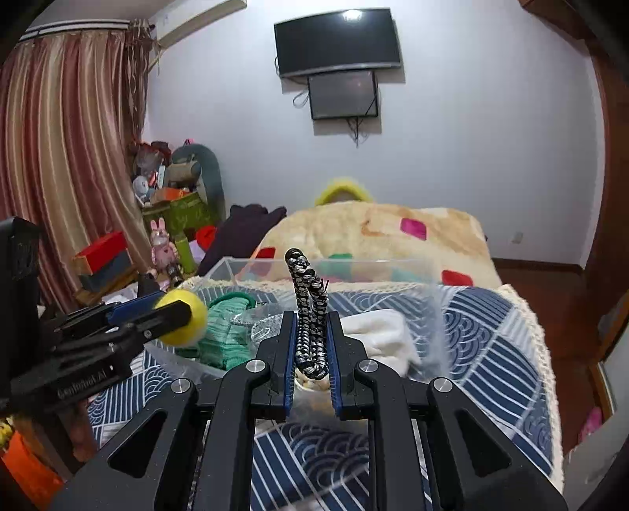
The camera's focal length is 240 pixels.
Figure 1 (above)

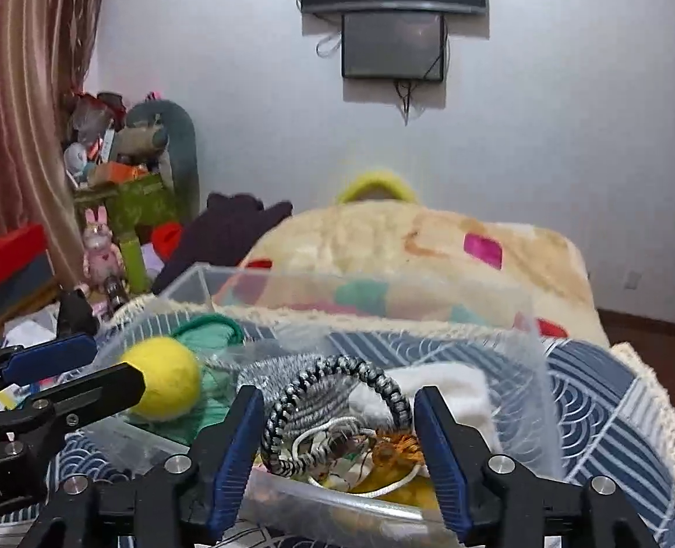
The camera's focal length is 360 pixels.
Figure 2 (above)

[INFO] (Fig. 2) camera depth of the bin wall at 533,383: 16.0 centimeters
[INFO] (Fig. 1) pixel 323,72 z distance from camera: 109.4 centimeters
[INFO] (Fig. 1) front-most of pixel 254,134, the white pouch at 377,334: The white pouch at 377,334
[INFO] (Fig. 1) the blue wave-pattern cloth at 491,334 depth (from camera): 18.1 centimeters
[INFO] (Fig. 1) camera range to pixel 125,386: 22.3 centimeters
